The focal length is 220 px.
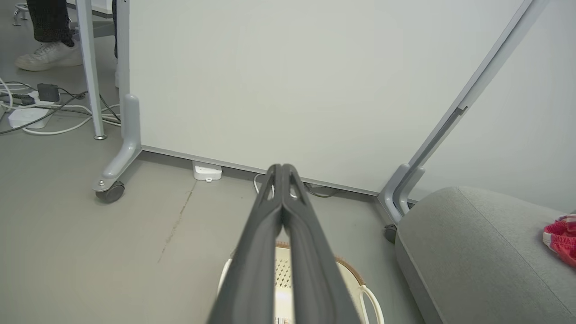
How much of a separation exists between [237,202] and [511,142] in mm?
1055

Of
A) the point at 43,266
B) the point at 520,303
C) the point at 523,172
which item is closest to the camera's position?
the point at 520,303

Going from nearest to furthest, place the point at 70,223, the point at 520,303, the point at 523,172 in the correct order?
1. the point at 520,303
2. the point at 70,223
3. the point at 523,172

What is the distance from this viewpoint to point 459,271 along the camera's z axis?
47.2cm

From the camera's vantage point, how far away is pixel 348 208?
893 mm

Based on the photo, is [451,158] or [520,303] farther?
[451,158]

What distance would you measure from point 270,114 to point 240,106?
0.303ft

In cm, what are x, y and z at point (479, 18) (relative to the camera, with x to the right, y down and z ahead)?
(52.0, -36.8, 56.7)

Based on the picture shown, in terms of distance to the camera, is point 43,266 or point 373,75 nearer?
point 43,266

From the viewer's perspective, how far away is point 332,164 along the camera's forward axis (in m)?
0.804

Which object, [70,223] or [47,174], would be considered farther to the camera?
[47,174]

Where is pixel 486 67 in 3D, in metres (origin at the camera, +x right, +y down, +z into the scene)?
(0.613, -0.266, 0.649)

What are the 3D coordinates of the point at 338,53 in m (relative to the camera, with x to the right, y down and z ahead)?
(0.140, -0.274, 0.595)

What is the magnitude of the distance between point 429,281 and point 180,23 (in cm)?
88.1

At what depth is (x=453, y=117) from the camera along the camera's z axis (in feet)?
2.421

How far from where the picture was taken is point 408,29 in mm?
573

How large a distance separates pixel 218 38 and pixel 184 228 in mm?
511

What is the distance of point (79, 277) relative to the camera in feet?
1.427

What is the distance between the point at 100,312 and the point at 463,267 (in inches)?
29.58

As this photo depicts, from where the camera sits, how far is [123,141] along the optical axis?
2.182 ft

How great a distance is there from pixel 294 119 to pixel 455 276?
1.856 feet

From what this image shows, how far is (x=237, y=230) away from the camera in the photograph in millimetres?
651

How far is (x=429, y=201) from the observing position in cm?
61.9
